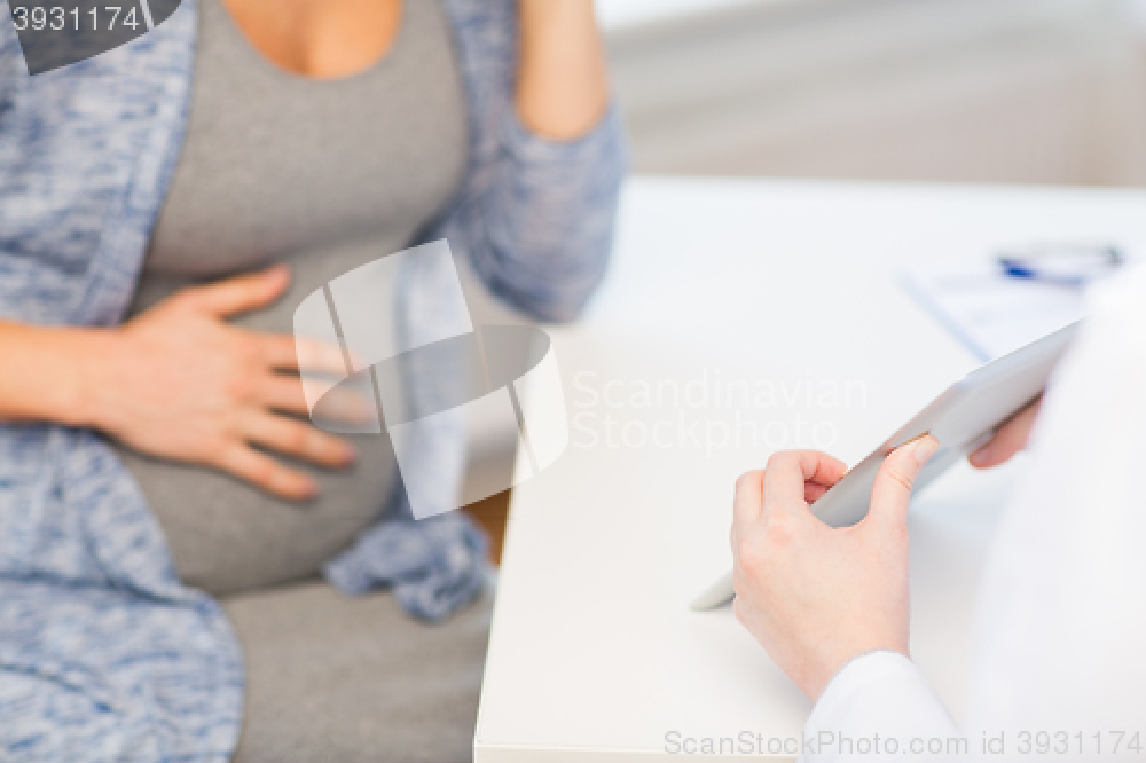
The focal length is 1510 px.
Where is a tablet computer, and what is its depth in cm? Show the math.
Position in the image: (945, 425)
Edges: (693, 608), (1073, 333)
Apparent size = sqrt((1073 - 693)^2 + (608 - 333)^2) = 469 px
Physical size ≈ 21.0 cm
Distance = focal length * physical size / apparent size = 1510 * 21.0 / 469 = 67.6 cm
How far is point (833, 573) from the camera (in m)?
0.643
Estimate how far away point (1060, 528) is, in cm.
55.9
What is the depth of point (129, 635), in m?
0.828
